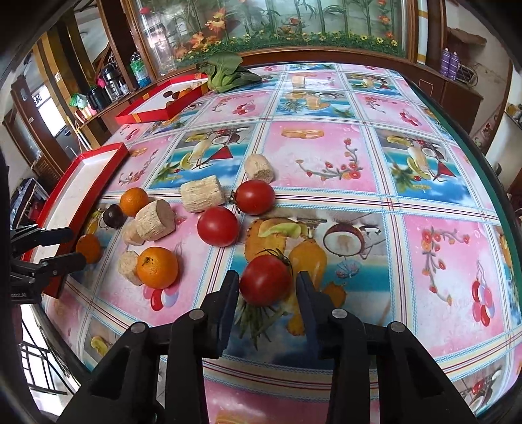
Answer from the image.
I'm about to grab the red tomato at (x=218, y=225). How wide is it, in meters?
0.033 meters
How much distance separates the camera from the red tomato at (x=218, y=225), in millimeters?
144 millimeters
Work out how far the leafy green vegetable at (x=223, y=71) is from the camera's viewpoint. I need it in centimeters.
34.2 centimeters
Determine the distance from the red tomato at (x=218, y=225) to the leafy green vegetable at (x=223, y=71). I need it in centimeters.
39.8 centimeters
